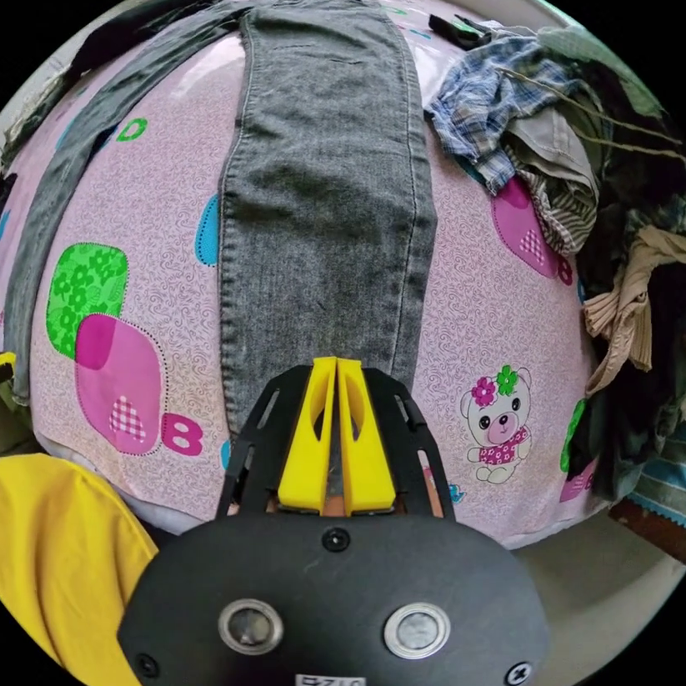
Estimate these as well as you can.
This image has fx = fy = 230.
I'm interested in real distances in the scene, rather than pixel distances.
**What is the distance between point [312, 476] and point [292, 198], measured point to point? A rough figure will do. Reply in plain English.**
From point [312, 476] to point [292, 198] it is 18 cm.

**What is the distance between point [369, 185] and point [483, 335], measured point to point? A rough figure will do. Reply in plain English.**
From point [369, 185] to point [483, 335] it is 16 cm.

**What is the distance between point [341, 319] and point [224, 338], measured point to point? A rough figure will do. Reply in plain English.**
From point [341, 319] to point [224, 338] it is 9 cm.

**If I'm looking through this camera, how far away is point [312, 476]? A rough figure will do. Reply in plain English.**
From the viewpoint of this photo, point [312, 476] is 6 cm away.

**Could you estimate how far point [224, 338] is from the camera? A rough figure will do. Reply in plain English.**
Seen from the camera, point [224, 338] lies at a depth of 15 cm.

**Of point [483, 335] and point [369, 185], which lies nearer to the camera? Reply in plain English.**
In this photo, of point [483, 335] and point [369, 185], the one closer to the camera is point [369, 185].

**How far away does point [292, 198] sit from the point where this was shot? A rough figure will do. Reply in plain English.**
Along the camera's viewing axis, point [292, 198] is 16 cm out.

